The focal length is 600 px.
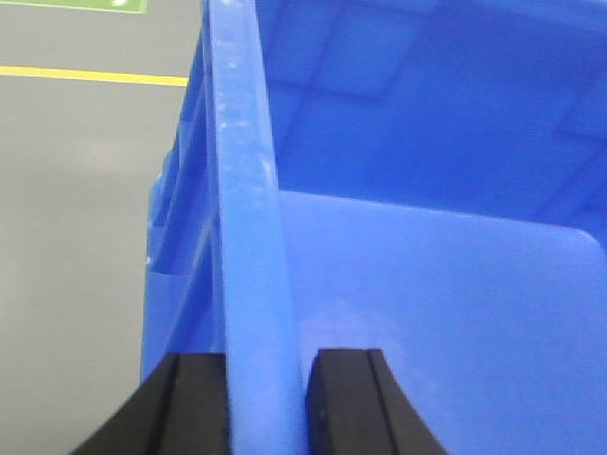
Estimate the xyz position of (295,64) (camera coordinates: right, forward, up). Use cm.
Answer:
(-0.4, 28.9, 7.9)

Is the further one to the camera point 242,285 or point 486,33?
point 486,33

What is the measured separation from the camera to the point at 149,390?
0.303 feet

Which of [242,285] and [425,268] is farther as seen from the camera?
[425,268]

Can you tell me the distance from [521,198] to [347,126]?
0.137 meters

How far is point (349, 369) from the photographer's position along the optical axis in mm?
105

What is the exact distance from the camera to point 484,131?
13.53 inches

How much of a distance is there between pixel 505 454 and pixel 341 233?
144mm

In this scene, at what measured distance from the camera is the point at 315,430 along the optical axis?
0.101 m

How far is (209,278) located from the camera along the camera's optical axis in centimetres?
14.2

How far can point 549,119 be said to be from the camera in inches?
13.40

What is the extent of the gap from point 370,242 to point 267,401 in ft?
0.865

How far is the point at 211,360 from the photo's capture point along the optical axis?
107mm

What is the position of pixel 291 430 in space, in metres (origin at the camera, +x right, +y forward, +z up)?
(-0.002, 0.103, -0.035)

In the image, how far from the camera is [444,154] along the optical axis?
0.357m

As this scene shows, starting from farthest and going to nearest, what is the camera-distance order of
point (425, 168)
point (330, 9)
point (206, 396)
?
point (425, 168) > point (330, 9) > point (206, 396)

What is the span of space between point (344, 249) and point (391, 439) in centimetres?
26.4

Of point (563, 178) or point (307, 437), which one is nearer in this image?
point (307, 437)

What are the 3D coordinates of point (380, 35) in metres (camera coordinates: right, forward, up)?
(0.036, 0.281, 0.090)

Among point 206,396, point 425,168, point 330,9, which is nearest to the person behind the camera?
point 206,396

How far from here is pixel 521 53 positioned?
0.298 meters

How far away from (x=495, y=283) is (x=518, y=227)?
0.168 ft

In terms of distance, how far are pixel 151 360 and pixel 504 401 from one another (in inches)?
8.48
